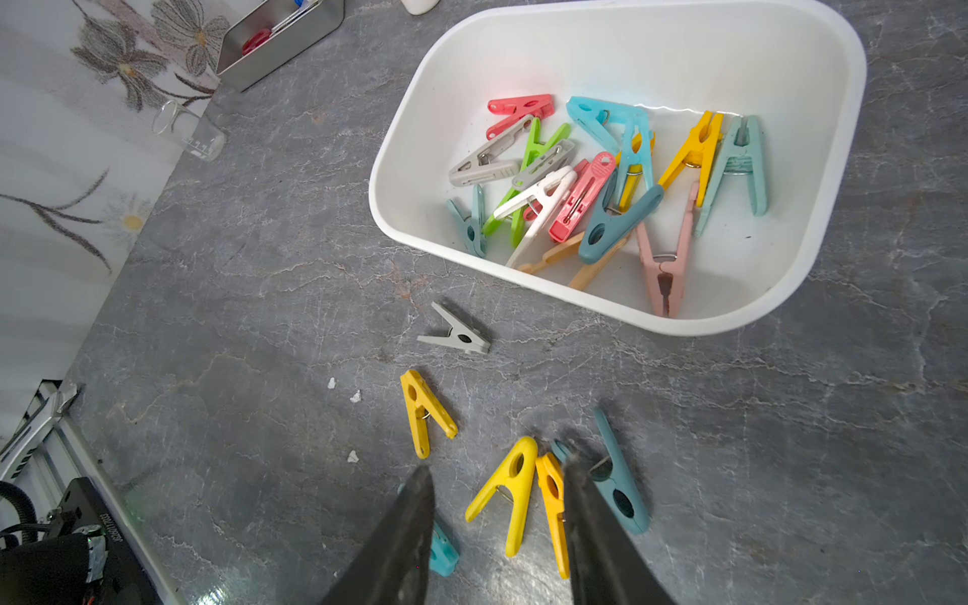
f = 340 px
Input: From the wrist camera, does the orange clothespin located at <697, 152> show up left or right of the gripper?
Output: right
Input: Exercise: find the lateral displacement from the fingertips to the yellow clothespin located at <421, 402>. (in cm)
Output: left: 4.9 cm
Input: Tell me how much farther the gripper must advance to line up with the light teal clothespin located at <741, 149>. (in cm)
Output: around 14.8 cm
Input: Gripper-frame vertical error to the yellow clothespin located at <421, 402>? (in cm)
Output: down: 8.1 cm
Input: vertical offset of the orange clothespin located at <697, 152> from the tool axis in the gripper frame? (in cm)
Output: up: 6.7 cm
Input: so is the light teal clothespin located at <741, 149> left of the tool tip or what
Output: no
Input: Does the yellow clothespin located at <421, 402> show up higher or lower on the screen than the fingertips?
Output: higher
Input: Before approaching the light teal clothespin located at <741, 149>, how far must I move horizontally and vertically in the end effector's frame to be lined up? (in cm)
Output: right: 14.2 cm, up: 6.9 cm
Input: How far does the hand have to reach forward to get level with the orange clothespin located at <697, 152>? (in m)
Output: around 0.160 m
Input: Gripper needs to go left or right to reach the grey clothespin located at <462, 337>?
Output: left
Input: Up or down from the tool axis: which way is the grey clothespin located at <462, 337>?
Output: down
